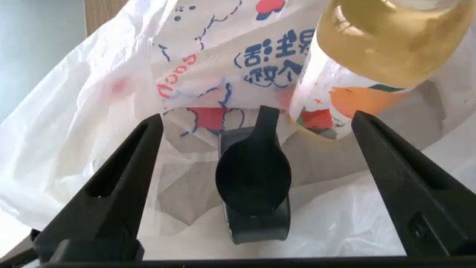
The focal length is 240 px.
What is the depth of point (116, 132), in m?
0.188
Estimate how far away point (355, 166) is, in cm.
21.9
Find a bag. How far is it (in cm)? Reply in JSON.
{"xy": [194, 60], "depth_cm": 21.1}
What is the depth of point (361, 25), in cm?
10.7
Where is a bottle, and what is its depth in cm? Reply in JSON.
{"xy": [385, 41], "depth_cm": 10.6}
